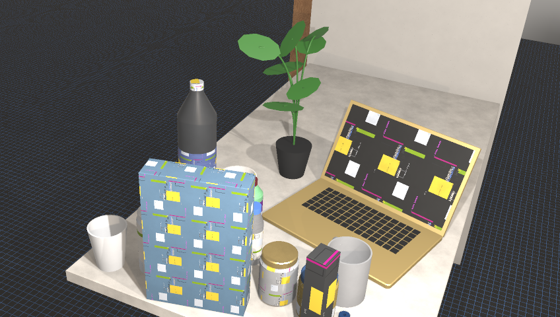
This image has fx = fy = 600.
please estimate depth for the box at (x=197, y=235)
I'd say 1.06m.

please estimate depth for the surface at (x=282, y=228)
I'd say 1.37m.

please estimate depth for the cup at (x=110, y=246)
I'd say 1.18m.

